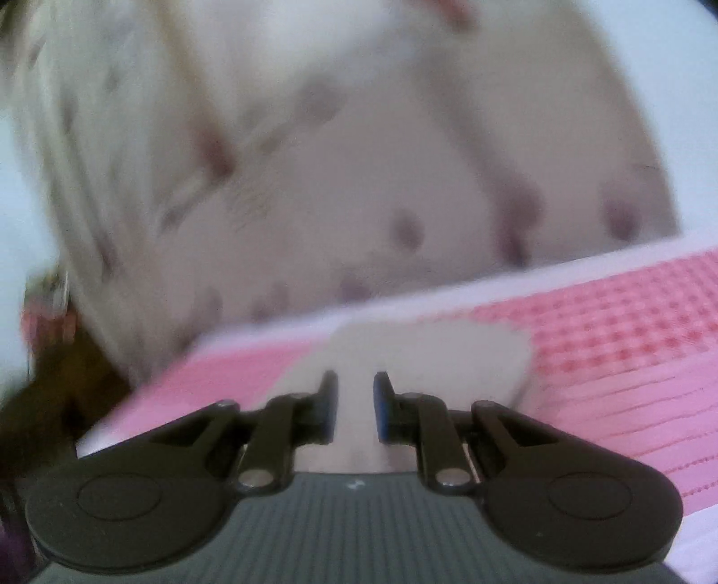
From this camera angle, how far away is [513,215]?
406 millimetres

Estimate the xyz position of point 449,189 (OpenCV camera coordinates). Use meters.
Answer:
(0.128, -0.150, 0.435)

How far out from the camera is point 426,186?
0.447m

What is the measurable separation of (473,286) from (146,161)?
29.06 inches

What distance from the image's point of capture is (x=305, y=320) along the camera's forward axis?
2.085ft

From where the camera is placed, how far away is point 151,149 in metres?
0.602

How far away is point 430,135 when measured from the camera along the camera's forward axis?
1.325 ft

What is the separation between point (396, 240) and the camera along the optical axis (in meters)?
0.512

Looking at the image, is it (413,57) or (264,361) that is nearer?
(413,57)

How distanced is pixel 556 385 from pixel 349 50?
471mm

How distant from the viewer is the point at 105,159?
25.37 inches

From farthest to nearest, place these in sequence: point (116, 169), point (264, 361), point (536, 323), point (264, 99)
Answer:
1. point (116, 169)
2. point (264, 361)
3. point (264, 99)
4. point (536, 323)

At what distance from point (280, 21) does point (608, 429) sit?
24.67 inches

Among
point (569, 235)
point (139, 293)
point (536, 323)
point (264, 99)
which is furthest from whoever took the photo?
point (139, 293)

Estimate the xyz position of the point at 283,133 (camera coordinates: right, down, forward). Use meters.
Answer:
(-0.116, -0.263, 0.483)

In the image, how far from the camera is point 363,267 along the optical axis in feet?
1.839

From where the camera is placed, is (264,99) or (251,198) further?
(251,198)

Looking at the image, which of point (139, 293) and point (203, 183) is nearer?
point (203, 183)

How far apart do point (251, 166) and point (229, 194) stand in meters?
0.080

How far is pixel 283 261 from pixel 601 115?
1.849ft

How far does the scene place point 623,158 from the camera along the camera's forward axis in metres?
0.299

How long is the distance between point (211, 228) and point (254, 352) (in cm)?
27.6

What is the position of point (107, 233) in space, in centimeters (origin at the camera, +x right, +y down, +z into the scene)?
(-66.2, -17.3, 70.4)
